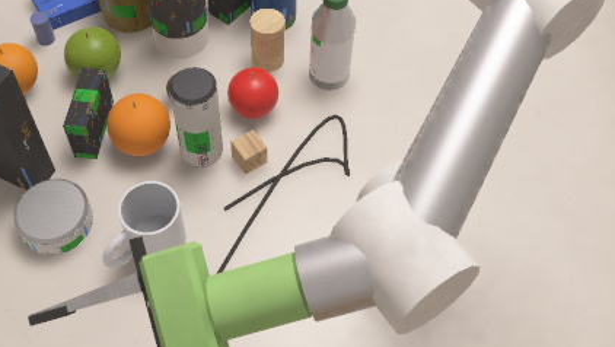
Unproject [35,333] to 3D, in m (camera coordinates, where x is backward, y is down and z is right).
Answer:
(-0.828, 0.171, -0.292)

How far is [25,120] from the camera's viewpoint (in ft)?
2.721

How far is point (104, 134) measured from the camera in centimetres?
96.6

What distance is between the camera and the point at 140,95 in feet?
3.019

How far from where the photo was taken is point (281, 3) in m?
1.022

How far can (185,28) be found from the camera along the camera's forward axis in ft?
3.248

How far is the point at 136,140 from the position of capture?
90.2 centimetres

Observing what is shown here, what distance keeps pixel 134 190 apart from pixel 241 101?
18.3cm

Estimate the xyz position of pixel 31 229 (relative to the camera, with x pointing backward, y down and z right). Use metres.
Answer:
(-0.854, 0.063, -0.309)

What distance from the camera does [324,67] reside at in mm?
980

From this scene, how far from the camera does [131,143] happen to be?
0.904 meters
